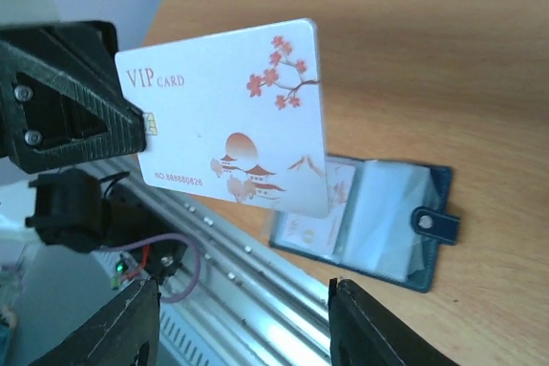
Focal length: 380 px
- Figure out whether the card holder at 392,227 lies left or right of the hand.
- My answer: right.
- which direction should the robot hand go, and how much, to face the red-spot card at 229,101 straight on
A rough figure will do.
- Needs 0 cm to the left and 4 cm up to point at the red-spot card at 229,101.
- Robot self-check: advance 40 cm in gripper direction; still short of the card holder at 392,227? Write 1 for yes and 0 for no.
- 0
- If the end effector travels 9 cm straight along where it's pointed, does it stop short of the red-spot card at 229,101? Write 1 for yes and 0 for no.
- 0
